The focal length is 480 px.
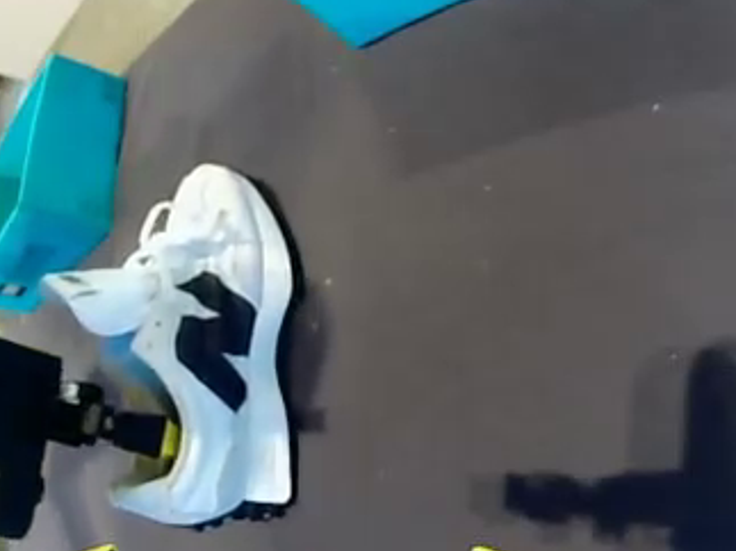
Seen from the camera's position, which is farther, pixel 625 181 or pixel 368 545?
pixel 368 545

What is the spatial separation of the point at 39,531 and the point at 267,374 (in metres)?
0.665

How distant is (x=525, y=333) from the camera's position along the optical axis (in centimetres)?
26.1

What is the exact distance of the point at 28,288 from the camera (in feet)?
2.150

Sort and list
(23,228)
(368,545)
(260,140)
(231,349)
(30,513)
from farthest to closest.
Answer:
(23,228) → (260,140) → (231,349) → (368,545) → (30,513)

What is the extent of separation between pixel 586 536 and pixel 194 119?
539 millimetres

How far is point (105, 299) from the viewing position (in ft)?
0.865

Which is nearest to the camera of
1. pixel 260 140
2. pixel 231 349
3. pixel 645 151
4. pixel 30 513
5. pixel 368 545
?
pixel 30 513

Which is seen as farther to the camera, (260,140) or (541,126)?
(260,140)

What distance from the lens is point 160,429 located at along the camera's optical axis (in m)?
0.272

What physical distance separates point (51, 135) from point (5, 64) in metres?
6.329

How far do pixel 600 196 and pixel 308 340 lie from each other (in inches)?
8.78

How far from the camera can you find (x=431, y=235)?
0.310m

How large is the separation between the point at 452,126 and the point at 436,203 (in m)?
0.059

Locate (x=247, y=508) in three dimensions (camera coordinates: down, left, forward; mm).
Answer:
(177, 91, 326)

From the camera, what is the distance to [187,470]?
0.867 ft

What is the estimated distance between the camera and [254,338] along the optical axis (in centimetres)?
33.2

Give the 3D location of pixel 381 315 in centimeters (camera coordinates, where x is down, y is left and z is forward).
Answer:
(2.6, -0.9, 31.7)

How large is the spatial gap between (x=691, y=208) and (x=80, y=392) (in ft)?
1.155

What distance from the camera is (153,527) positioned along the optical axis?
40.9 centimetres

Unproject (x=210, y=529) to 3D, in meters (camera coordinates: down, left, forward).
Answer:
(0.221, 0.136, 0.361)

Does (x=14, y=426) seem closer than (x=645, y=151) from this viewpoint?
Yes

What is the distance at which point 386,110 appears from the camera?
35.4 cm
